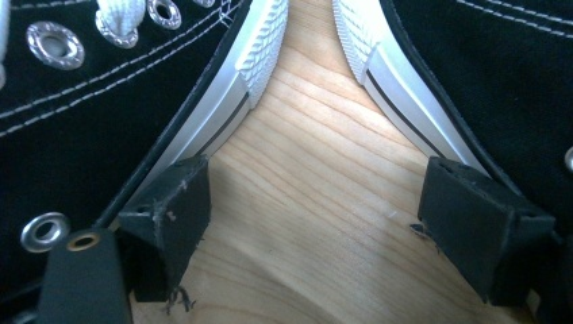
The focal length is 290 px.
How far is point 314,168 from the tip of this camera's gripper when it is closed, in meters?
0.005

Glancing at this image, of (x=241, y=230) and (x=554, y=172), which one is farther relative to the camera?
(x=241, y=230)

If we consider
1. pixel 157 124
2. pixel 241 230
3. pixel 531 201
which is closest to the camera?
pixel 531 201

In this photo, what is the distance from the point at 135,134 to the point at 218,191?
0.040m

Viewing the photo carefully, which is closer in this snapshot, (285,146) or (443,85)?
(443,85)

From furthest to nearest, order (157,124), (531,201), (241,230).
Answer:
1. (241,230)
2. (157,124)
3. (531,201)

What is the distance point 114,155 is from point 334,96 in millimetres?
89

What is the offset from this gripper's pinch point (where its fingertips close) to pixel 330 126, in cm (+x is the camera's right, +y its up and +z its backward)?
(1.0, 2.1, -1.0)

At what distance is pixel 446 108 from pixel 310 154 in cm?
5.0

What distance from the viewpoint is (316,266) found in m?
0.100

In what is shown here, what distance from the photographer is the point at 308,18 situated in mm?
155

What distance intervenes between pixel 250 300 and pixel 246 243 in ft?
0.061

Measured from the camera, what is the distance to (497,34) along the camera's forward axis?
0.077 meters

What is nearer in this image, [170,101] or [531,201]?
[531,201]

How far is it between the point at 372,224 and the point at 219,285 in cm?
5.7

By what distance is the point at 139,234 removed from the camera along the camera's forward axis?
0.203 feet

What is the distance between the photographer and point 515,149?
74mm

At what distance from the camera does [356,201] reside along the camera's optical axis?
0.107 m

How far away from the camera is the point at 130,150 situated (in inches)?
3.14

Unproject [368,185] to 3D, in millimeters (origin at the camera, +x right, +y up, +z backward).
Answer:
(31, -9, -110)

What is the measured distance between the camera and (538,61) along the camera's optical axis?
2.75 inches

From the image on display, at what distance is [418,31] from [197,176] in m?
0.082

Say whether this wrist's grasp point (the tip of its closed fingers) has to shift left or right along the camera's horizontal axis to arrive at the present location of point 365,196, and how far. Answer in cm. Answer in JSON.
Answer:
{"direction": "right", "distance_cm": 2.0}

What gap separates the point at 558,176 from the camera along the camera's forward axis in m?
0.067

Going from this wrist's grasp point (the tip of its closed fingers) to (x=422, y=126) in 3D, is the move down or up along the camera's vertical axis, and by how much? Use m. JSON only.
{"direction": "up", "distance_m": 0.019}

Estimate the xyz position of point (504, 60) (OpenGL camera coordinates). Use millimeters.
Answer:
(57, 26, -75)

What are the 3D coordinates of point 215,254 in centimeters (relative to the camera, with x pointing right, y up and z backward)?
(-2.5, -3.3, -10.4)
